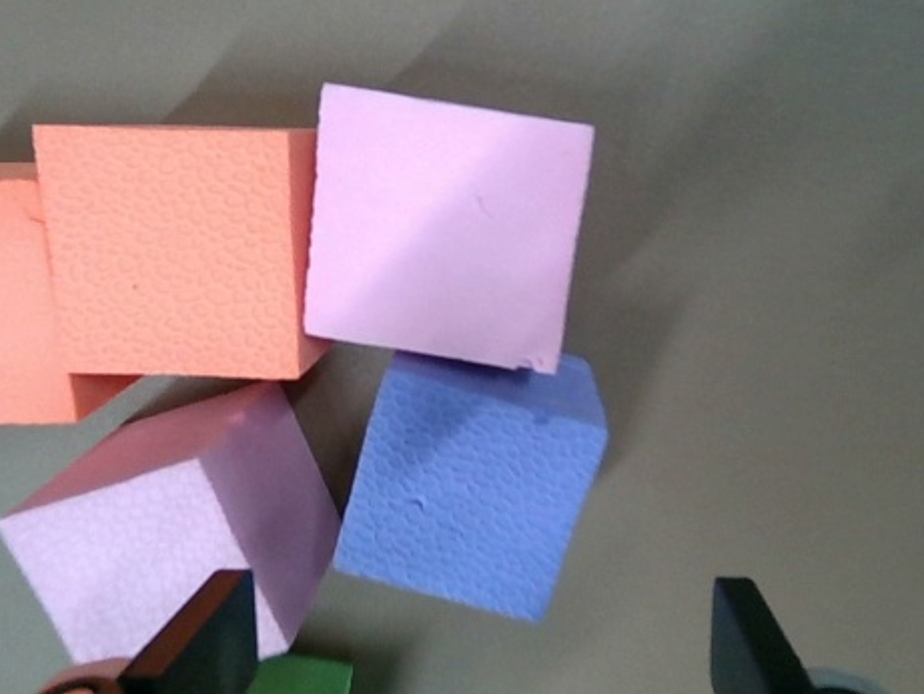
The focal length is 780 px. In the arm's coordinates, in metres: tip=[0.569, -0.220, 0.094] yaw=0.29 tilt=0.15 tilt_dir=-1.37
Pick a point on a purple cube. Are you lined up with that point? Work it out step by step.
Purple cube: at (472, 486)
Spot straight below the gripper: (496, 522)
Gap right in the picture ≈ -0.006 m
Gap up in the picture ≈ 0.011 m
Picture right, in the arm's axes = (cos(yaw), sin(yaw)) = (cos(0.29), sin(0.29)) = (0.958, 0.286)
Picture up, in the arm's axes = (-sin(yaw), cos(yaw)) = (-0.286, 0.958)
Move = gap right × picture right + gap up × picture up = -0.006 × (0.958, 0.286) + 0.011 × (-0.286, 0.958) = (-0.009, 0.009) m
Target = tip + move = (0.569, -0.220) + (-0.009, 0.009) = (0.560, -0.211) m
Length of the move = √((-0.009)² + 0.009²) = 0.013 m
Lined up (within 0.02 m)? 0.013 < 0.02, so yes
